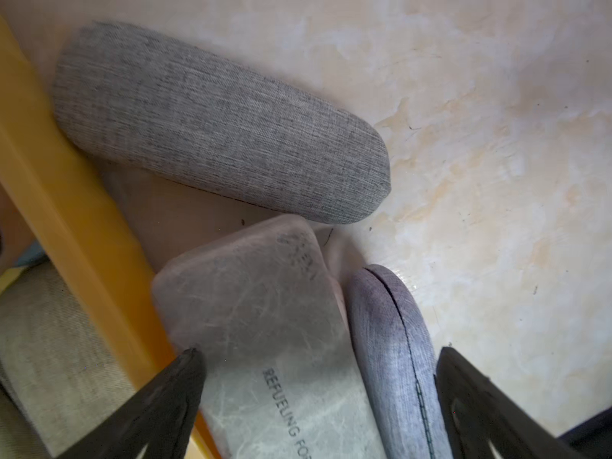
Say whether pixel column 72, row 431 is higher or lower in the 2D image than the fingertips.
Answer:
lower
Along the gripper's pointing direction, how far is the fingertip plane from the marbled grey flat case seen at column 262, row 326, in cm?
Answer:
around 1.1 cm
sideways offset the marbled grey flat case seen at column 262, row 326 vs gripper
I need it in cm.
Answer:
left 2.0 cm
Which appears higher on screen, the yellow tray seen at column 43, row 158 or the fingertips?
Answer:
the yellow tray seen at column 43, row 158
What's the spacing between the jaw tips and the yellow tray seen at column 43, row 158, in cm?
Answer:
around 11.8 cm
